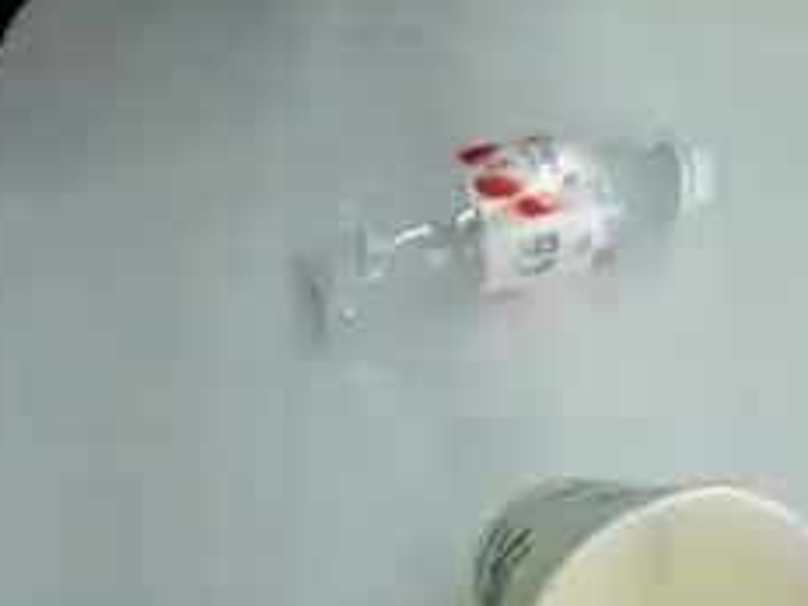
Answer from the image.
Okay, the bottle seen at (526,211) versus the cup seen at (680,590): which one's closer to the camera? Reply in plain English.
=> Between the bottle seen at (526,211) and the cup seen at (680,590), the one closer to the camera is the cup.
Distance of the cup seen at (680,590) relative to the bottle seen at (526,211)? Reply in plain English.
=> From the bottle seen at (526,211) to the cup seen at (680,590) it is 0.178 metres.
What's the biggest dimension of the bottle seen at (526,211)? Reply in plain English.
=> Measured along its longest side, the bottle seen at (526,211) is about 0.176 metres.
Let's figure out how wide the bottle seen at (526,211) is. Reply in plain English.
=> A gripper closing on the bottle seen at (526,211) needs an opening of about 0.056 metres.
